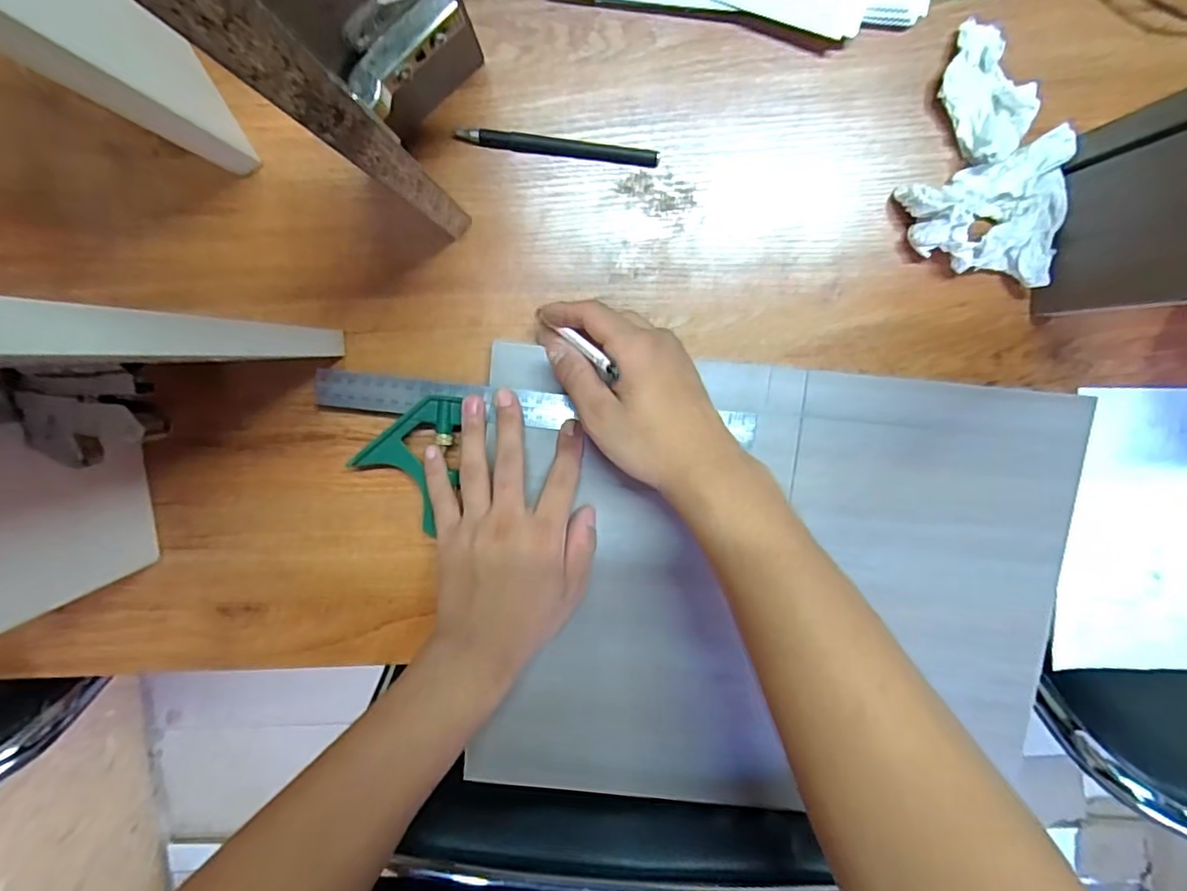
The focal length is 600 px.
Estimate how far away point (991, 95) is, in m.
0.374
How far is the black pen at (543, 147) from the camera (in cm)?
40.6
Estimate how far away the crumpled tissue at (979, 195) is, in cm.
39.3
